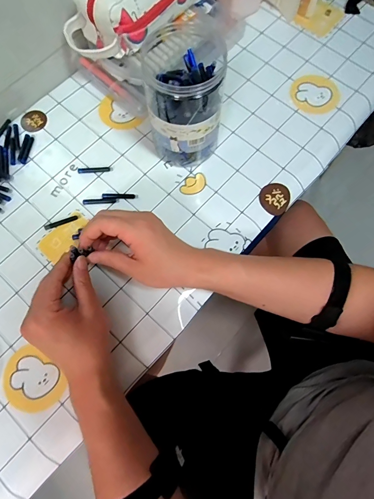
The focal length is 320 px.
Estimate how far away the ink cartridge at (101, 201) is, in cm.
45.4
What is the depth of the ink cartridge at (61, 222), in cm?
44.6
